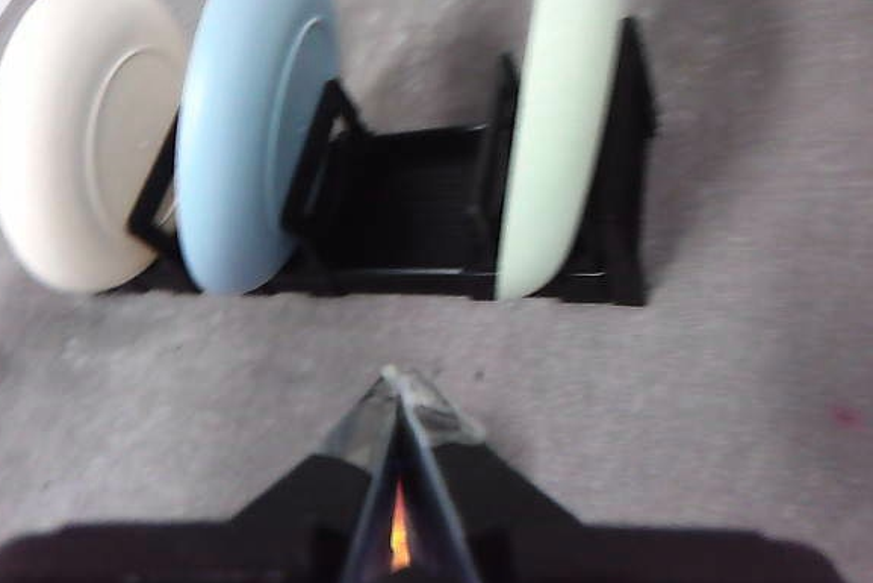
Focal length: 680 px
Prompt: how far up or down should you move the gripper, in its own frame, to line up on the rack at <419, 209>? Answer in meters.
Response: Down by 0.054 meters

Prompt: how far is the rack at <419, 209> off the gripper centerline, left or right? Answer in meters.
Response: Right by 0.013 meters

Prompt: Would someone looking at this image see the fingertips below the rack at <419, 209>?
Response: Yes

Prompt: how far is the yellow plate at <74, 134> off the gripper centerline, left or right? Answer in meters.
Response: Left by 0.180 meters

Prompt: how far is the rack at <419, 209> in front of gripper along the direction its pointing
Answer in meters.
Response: About 0.298 meters

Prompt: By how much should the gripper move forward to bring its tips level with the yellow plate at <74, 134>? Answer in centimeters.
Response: About 26.5 centimeters

